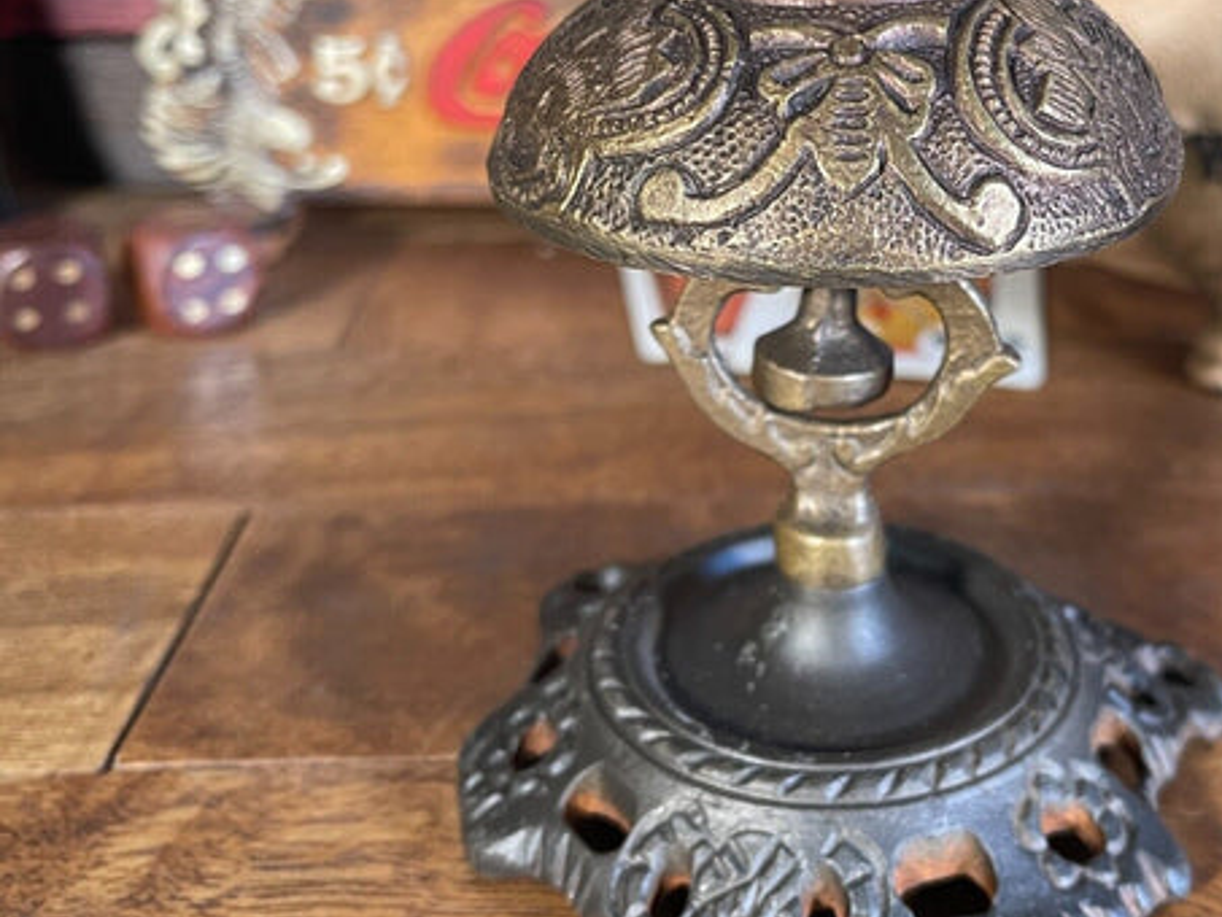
| pixel (1193, 721) / the pierced metalwork base at (818, 815) distance | 6.3 cm |
| the pierced metalwork base at (818, 815)-to-ornate sign scrollwork at (476, 4) depth gap | 18.0 cm |
| nearer item, the antique desk bell vs pixel (90, 597) | the antique desk bell |
| sensor-to-red die at (195, 273) distance | 47.8 cm |
| 3D dist pixel (90, 597) to the red die at (195, 273) | 9.9 cm |
| pixel (1193, 721) distance from lens | 35.5 cm |
| pixel (443, 338) z distance from camera | 48.4 cm |
| camera range to pixel (597, 505) | 41.8 cm |
